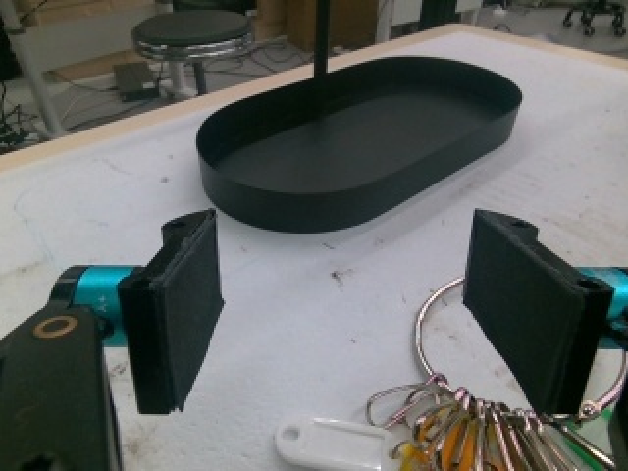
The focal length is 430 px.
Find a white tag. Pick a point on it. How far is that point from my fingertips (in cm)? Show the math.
Where the fingertips would meet: pixel (342, 263), depth ≈ 11.4 cm
White tag: pixel (322, 444), depth ≈ 16.7 cm
Ahead = object depth - fingertip depth = 16.7 - 11.4 = 5.3 cm
Right of the fingertips ≈ -0.3 cm
Down from the fingertips ≈ 7.5 cm
Straight-line distance = √(ahead² + right² + down²) = √(5.3² + (-0.3)² + 7.5²) = 9.2 cm
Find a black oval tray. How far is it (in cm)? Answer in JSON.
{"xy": [330, 146], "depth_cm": 35.0}
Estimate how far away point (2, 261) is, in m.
0.250
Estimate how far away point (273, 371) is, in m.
0.192
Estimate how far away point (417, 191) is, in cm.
29.5
